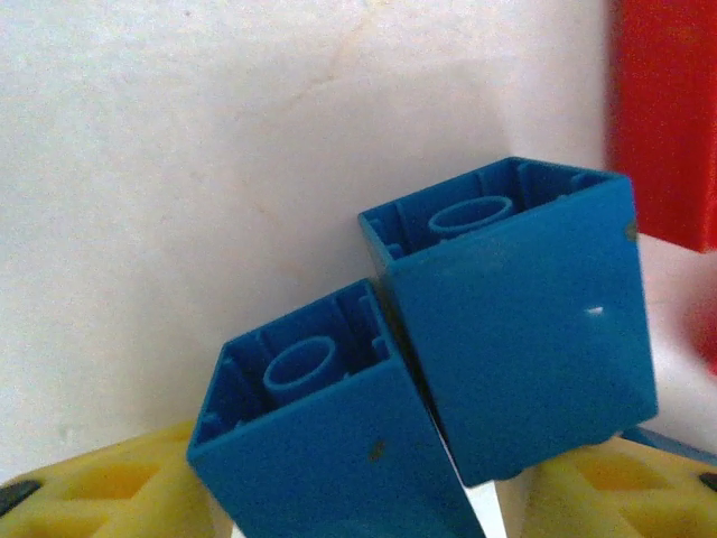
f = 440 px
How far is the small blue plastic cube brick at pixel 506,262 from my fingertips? 5.6 centimeters
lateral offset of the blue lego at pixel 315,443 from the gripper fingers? 0.7 centimeters left
